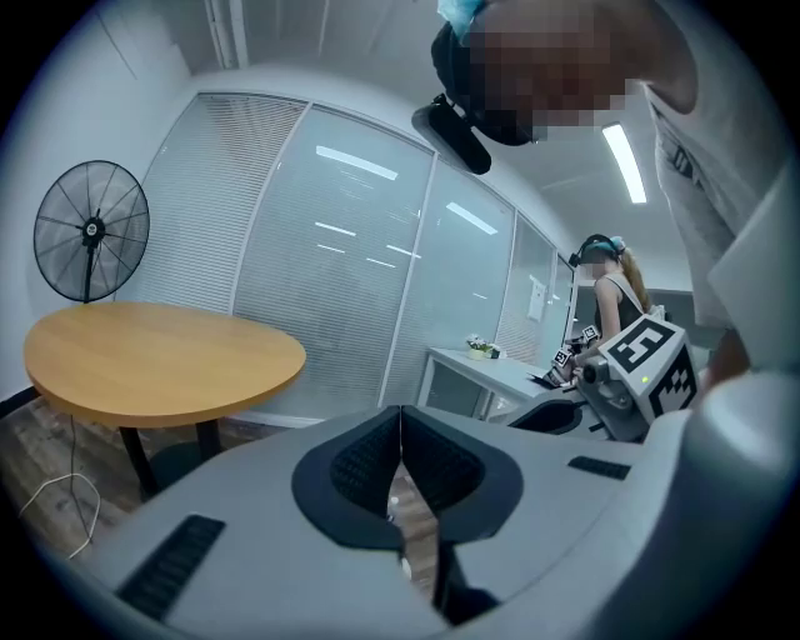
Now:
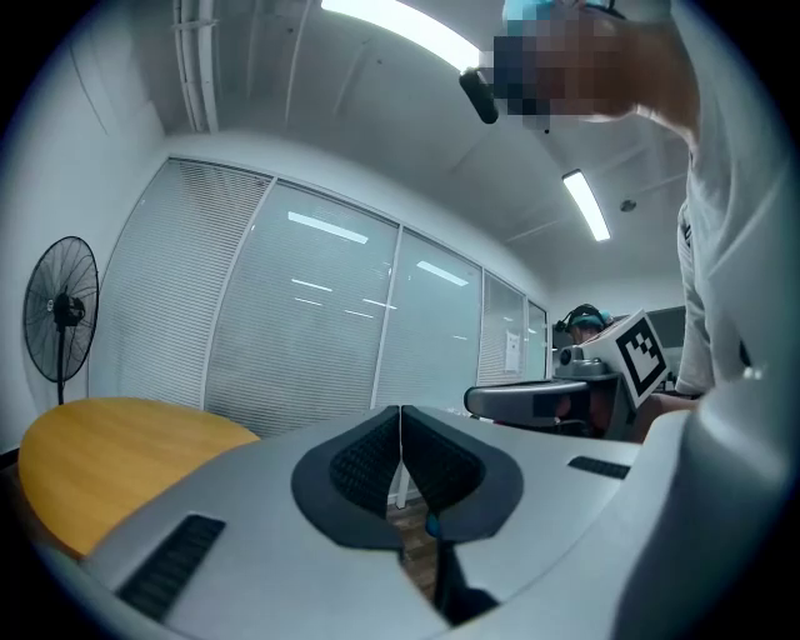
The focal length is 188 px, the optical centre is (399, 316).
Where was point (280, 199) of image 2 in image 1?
[313, 127]
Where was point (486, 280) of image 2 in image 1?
[518, 224]
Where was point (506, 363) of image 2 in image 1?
[530, 309]
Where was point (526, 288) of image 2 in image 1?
[558, 240]
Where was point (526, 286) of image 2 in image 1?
[558, 239]
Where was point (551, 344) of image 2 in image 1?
[575, 307]
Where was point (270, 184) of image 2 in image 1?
[305, 109]
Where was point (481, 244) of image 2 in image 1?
[516, 186]
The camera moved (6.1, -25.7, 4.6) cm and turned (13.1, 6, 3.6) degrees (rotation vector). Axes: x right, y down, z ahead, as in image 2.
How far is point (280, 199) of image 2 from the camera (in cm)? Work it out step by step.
In image 1: (313, 127)
Lens distortion: too large to triangulate
Estimated depth ≈ 110.7 cm
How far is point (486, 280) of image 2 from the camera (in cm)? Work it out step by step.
In image 1: (518, 224)
Lens distortion: too large to triangulate
Estimated depth ≈ 205.7 cm
